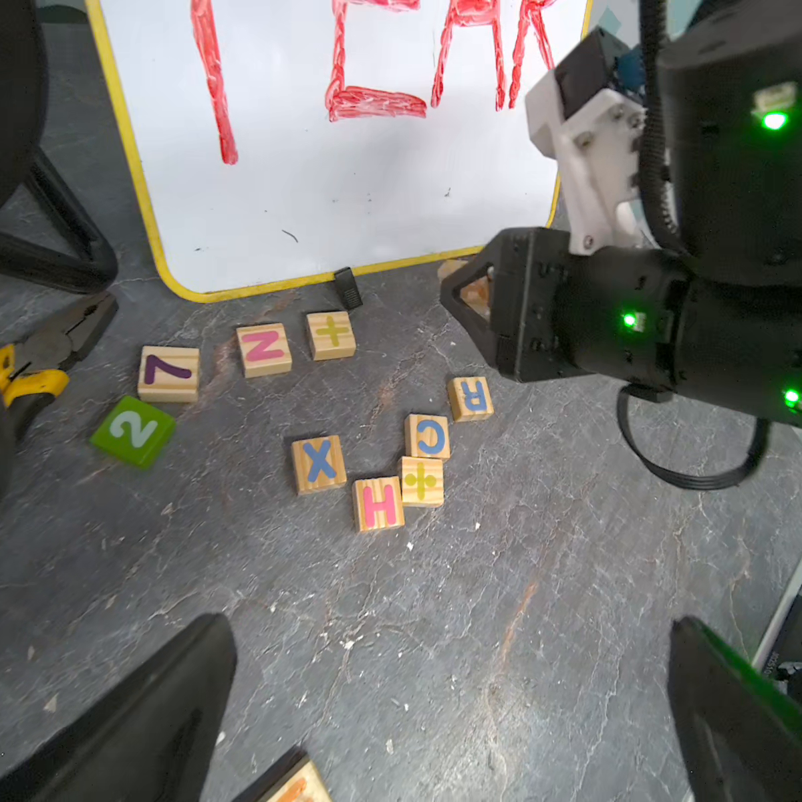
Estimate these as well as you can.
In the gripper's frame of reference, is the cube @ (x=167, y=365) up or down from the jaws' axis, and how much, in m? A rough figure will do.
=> 0.02m down
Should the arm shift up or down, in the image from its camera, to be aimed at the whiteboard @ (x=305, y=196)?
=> up
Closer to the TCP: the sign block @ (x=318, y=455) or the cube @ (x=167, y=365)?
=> the sign block
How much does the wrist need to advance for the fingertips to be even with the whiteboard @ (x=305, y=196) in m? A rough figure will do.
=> approx. 0.25m
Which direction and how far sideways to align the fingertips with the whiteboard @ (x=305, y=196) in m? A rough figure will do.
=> 0.09m left
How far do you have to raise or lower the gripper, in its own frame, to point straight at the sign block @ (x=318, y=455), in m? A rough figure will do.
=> 0.07m down
